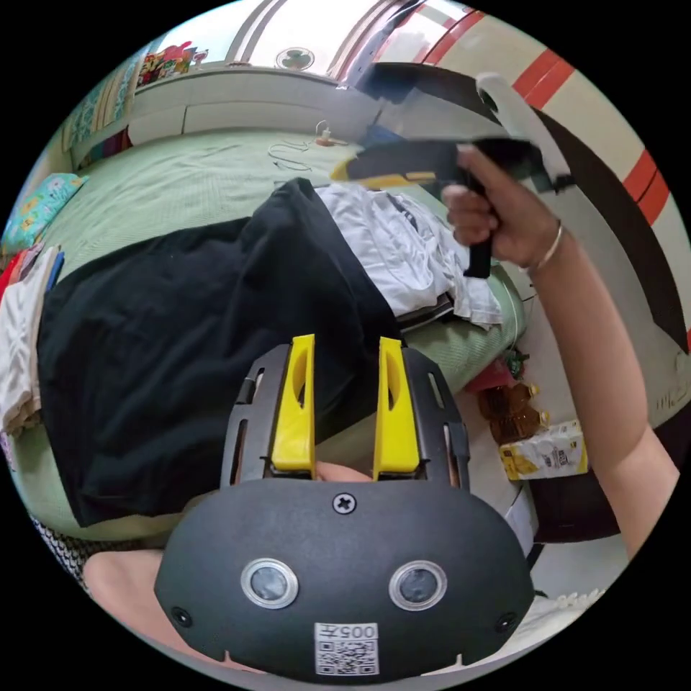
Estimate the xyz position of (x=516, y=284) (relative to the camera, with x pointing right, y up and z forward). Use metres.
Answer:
(0.909, 0.345, 0.834)

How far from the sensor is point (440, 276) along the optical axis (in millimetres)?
350

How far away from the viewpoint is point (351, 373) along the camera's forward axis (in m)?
0.28

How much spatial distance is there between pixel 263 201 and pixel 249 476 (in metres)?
0.55

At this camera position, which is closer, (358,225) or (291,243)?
(291,243)

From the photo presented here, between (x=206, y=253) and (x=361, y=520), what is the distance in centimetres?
40.4

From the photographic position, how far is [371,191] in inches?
15.64

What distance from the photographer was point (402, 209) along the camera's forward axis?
0.43 meters

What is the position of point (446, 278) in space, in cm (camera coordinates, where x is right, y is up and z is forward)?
(19.8, 14.0, 36.5)

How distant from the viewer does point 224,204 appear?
1.121 ft

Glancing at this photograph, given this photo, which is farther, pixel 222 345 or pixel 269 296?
pixel 269 296

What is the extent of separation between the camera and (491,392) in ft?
3.62

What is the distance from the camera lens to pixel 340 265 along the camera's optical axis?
0.29 m

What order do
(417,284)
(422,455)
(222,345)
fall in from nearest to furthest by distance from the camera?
(422,455) < (222,345) < (417,284)

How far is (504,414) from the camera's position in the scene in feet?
3.42

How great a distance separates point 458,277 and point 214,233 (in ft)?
1.70

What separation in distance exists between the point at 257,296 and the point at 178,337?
127 mm

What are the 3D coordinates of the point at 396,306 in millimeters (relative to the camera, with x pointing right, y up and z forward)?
(78, 67, 316)

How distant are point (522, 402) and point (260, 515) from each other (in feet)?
4.74

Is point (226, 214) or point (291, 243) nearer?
point (291, 243)

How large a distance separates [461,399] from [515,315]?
0.66 meters

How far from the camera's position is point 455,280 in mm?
392

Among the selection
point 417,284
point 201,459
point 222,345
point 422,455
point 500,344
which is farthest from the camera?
point 500,344
